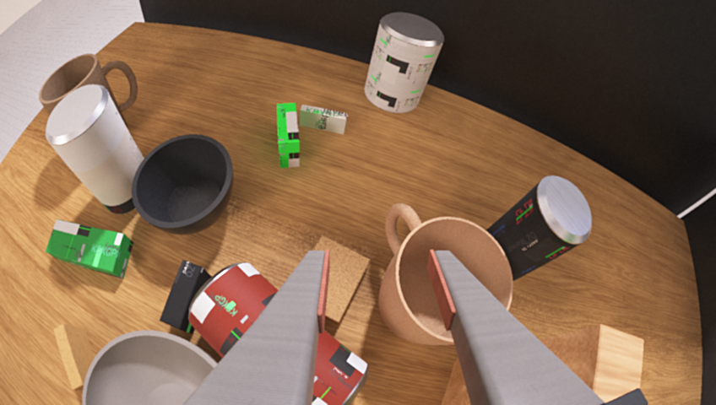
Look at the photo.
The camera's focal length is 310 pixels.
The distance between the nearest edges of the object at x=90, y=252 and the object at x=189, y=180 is 1.3 in.
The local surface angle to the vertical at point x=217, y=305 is 80°.
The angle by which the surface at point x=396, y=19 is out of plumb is 90°.
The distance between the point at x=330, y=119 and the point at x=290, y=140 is 2.7 in.
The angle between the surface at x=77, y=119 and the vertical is 90°.
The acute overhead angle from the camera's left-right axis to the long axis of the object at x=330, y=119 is 9°.
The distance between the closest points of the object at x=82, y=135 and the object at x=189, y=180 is 0.4 in.
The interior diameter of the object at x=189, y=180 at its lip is 3.4 in.
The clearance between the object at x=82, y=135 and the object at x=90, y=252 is 1.0 in.
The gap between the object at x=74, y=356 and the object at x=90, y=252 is 2.3 in.
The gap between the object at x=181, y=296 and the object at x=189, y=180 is 0.8 in.
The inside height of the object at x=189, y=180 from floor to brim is 1.7 in.
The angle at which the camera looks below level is 59°.
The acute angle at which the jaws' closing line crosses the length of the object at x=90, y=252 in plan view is 2°.
